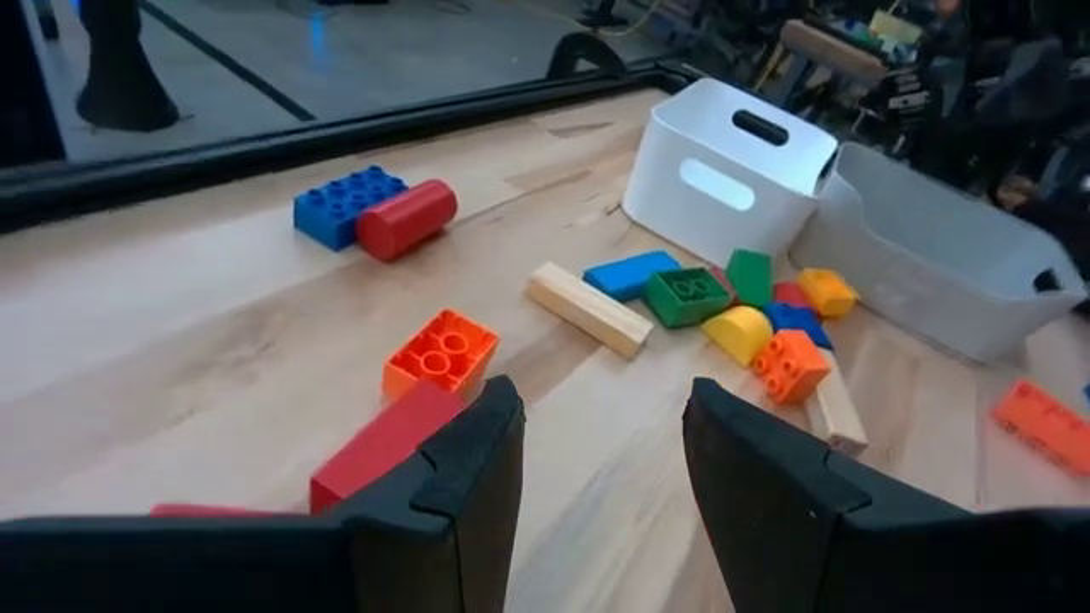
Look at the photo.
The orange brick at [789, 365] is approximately 0.037 metres in width.
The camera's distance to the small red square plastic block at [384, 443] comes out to 0.204 metres.
